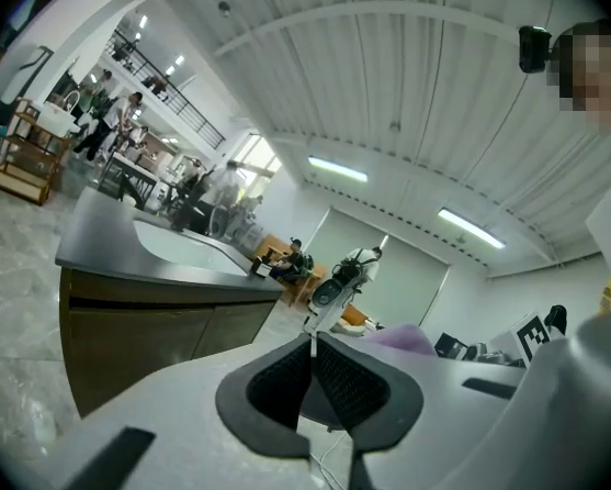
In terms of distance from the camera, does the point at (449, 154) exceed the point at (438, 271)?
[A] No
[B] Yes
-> A
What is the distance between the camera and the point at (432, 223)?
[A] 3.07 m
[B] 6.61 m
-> A
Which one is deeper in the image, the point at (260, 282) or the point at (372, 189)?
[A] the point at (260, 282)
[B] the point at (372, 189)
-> B
